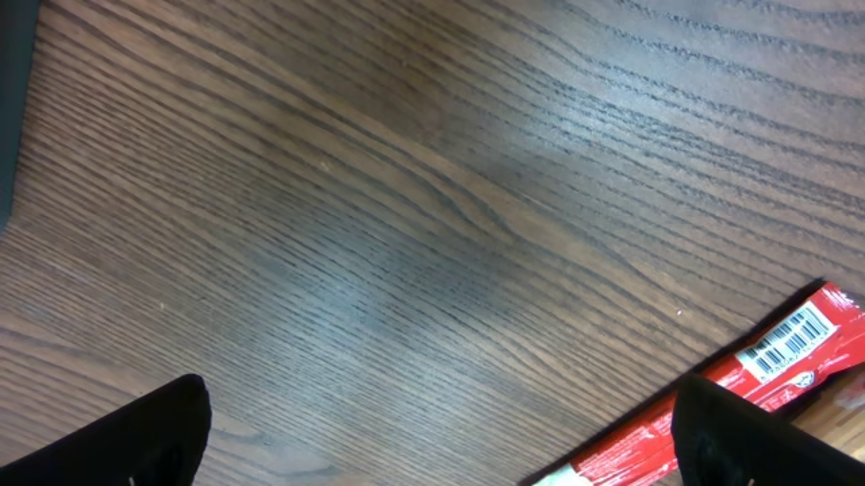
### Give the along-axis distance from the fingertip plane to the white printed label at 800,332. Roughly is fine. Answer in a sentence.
Ignoring sideways offset, the white printed label at 800,332 is ahead of the fingertips along the tool axis by 6 cm.

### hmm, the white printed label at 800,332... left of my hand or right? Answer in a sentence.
Aligning the TCP with the white printed label at 800,332 requires a shift to the right.

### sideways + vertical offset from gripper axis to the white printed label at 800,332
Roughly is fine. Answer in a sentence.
The alignment correction needed for the white printed label at 800,332 in the tool frame is 14 cm to the right and 3 cm down.

